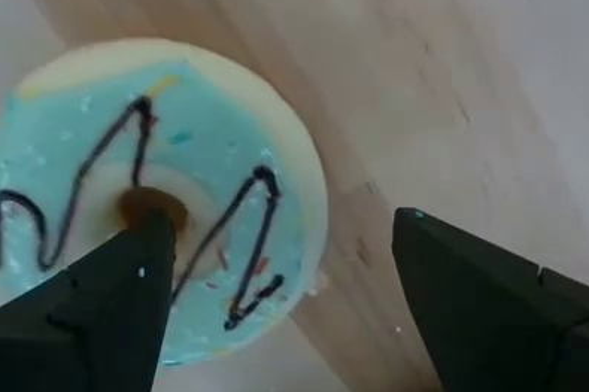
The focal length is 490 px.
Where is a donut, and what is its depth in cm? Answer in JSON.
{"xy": [64, 163], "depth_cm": 10.0}
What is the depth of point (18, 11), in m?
0.12
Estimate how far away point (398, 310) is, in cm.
14.5
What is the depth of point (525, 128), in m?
0.12
